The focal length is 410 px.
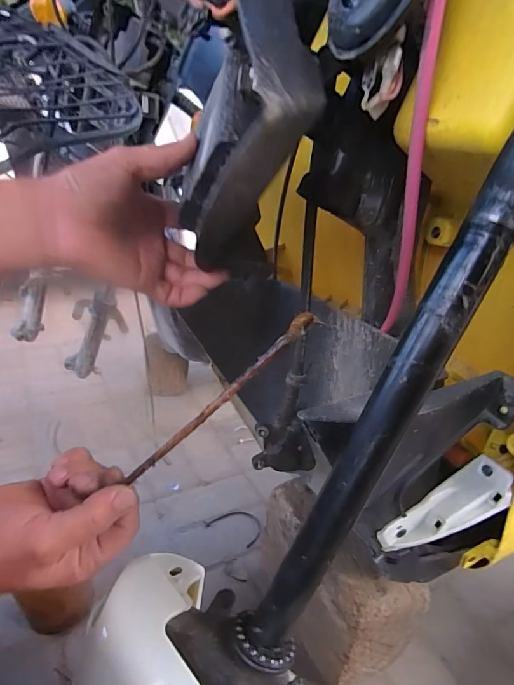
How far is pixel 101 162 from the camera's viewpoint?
0.314 metres

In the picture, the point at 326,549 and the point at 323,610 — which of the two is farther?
the point at 323,610

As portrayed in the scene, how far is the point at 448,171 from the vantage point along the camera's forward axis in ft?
0.890

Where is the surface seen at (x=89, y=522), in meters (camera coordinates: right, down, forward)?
(-0.098, 0.107, 0.230)

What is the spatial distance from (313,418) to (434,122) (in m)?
0.167

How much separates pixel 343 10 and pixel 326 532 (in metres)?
0.267

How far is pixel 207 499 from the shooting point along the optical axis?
0.801m

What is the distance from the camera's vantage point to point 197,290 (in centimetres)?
36.5

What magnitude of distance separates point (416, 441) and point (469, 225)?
0.127 meters

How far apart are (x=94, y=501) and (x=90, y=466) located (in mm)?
44

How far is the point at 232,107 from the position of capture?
30.1cm

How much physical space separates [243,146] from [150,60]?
1.845ft

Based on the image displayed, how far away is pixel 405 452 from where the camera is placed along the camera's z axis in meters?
0.251

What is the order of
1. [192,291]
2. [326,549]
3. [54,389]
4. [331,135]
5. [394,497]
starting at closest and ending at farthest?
1. [326,549]
2. [394,497]
3. [331,135]
4. [192,291]
5. [54,389]

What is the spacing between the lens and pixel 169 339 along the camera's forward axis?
3.285ft

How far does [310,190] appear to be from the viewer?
0.344 m

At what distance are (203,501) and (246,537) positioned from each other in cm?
12.3

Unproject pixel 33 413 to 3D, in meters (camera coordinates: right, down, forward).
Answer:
(-0.540, 0.184, 1.012)

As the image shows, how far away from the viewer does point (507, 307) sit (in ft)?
1.012

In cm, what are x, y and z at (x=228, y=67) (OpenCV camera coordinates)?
(-1.8, -18.2, 32.2)

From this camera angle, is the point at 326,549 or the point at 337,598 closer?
the point at 326,549

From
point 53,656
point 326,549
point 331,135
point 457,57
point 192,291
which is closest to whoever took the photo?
point 326,549
